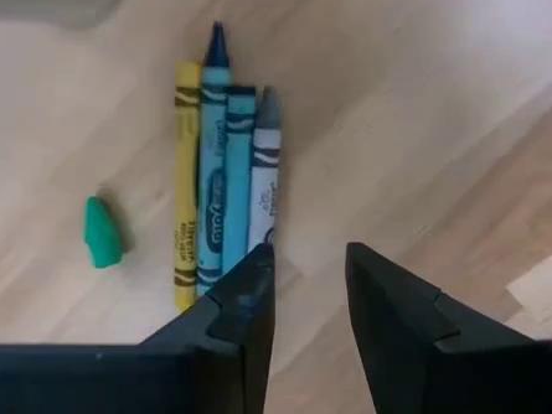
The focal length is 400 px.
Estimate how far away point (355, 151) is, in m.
0.122
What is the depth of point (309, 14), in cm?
11.3
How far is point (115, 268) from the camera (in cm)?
14.1
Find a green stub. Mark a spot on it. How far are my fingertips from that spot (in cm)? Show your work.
Where the fingertips would meet: at (314, 264), depth ≈ 11.0 cm
Green stub: at (103, 232), depth ≈ 13.3 cm
Forward = object depth − fingertip depth = 13.3 − 11.0 = 2.3 cm
Right of the fingertips ≈ -6.7 cm
Down from the fingertips ≈ -0.6 cm
Straight-line distance = √(forward² + right² + down²) = √(2.3² + (-6.7)² + (-0.6)²) = 7.1 cm
